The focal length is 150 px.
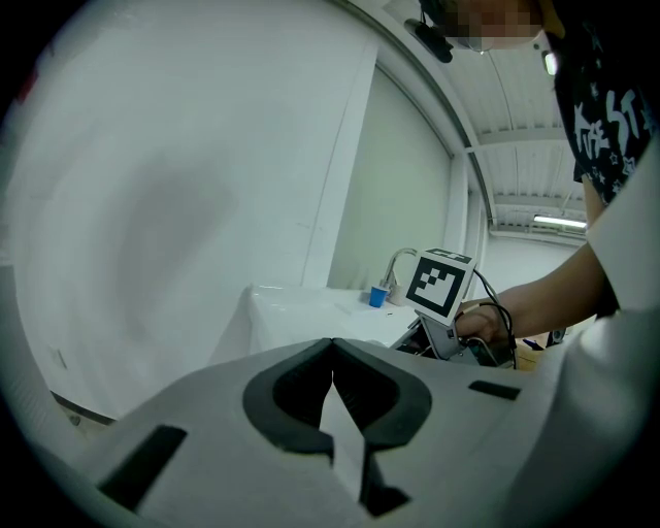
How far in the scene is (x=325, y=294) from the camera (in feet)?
1.730

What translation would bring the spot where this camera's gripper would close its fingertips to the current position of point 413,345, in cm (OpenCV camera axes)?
(9.4, 4.9, 5.7)

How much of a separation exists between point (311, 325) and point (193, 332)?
0.344 metres

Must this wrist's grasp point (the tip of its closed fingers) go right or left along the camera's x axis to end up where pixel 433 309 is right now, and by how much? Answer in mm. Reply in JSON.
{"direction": "right", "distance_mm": 101}

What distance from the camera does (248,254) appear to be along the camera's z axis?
0.392 meters

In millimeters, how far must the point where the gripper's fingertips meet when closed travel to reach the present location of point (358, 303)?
488

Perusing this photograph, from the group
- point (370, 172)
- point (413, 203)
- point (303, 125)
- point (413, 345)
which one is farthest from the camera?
point (413, 203)

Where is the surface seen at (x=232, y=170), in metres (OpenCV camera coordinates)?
(-0.258, -0.244, 0.332)

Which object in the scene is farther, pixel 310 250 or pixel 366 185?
pixel 366 185

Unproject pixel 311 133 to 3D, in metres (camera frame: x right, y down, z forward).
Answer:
(-0.063, -0.429, 0.422)

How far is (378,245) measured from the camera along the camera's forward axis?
2.849 ft

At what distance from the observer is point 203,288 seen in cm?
33.9

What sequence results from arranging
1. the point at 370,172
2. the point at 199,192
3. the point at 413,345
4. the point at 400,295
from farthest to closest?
the point at 370,172, the point at 400,295, the point at 199,192, the point at 413,345

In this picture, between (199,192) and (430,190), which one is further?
(430,190)

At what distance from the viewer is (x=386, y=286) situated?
0.627m

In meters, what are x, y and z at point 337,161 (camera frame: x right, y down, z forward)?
(0.024, -0.359, 0.487)

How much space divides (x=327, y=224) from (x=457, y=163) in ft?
7.166

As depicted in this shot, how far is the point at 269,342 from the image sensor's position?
0.235 meters

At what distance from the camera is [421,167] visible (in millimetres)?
1062

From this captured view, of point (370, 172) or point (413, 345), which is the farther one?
point (370, 172)

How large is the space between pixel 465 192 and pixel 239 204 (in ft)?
7.425

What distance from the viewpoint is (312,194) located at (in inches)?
18.25

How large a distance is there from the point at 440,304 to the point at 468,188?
3113 mm

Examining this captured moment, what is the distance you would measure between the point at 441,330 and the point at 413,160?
1.315m

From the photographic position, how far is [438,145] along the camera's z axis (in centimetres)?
126.3

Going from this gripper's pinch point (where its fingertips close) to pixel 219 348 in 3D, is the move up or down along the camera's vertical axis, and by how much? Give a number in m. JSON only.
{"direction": "down", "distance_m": 0.202}

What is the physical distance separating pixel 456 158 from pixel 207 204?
99.75 inches
